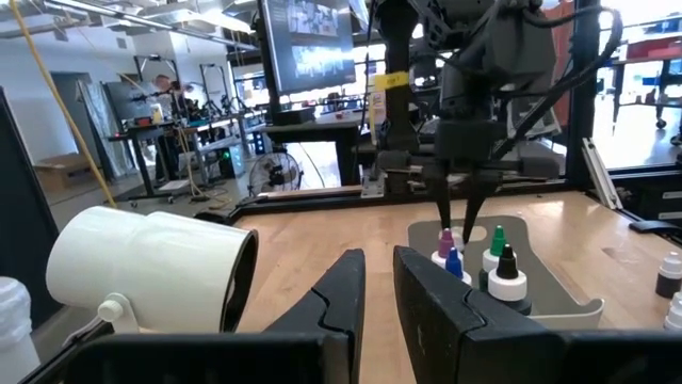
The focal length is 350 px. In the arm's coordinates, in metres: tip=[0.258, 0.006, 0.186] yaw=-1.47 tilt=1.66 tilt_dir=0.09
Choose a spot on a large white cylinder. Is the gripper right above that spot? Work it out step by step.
Large white cylinder: pixel (166, 259)
Spot straight below the gripper: below the picture
Error right in the picture ≈ -0.162 m
Error up in the picture ≈ 0.155 m
Picture right, in the arm's axes = (cos(yaw), sin(yaw)) = (cos(-1.47), sin(-1.47)) = (0.101, -0.995)
Picture up, in the arm's axes = (-sin(yaw), cos(yaw)) = (0.995, 0.101)
Move = error right · picture right + error up · picture up = -0.162 · (0.101, -0.995) + 0.155 · (0.995, 0.101) = (0.138, 0.177) m
Target = tip + move = (0.258, 0.006) + (0.138, 0.177) = (0.396, 0.183) m
Distance to move = √(0.138² + 0.177²) = 0.224 m
Lined up (within 0.02 m)? 0.224 ≥ 0.02, so no
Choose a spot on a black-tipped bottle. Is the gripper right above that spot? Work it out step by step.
Black-tipped bottle: pixel (507, 282)
Spot straight below the gripper: below the picture
Error right in the picture ≈ 0.107 m
Error up in the picture ≈ 0.143 m
Picture right, in the arm's axes = (cos(yaw), sin(yaw)) = (cos(-1.47), sin(-1.47)) = (0.101, -0.995)
Picture up, in the arm's axes = (-sin(yaw), cos(yaw)) = (0.995, 0.101)
Move = error right · picture right + error up · picture up = 0.107 · (0.101, -0.995) + 0.143 · (0.995, 0.101) = (0.153, -0.092) m
Target = tip + move = (0.258, 0.006) + (0.153, -0.092) = (0.411, -0.086) m
Distance to move = √(0.153² + (-0.092)²) = 0.179 m
Lined up (within 0.02 m)? 0.179 ≥ 0.02, so no
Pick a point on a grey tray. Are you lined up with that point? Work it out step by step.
Grey tray: pixel (571, 318)
Spot straight below the gripper: below the picture
Error right in the picture ≈ 0.141 m
Error up in the picture ≈ 0.116 m
Picture right, in the arm's axes = (cos(yaw), sin(yaw)) = (cos(-1.47), sin(-1.47)) = (0.101, -0.995)
Picture up, in the arm's axes = (-sin(yaw), cos(yaw)) = (0.995, 0.101)
Move = error right · picture right + error up · picture up = 0.141 · (0.101, -0.995) + 0.116 · (0.995, 0.101) = (0.130, -0.129) m
Target = tip + move = (0.258, 0.006) + (0.130, -0.129) = (0.388, -0.123) m
Distance to move = √(0.130² + (-0.129)²) = 0.183 m
Lined up (within 0.02 m)? 0.183 ≥ 0.02, so no
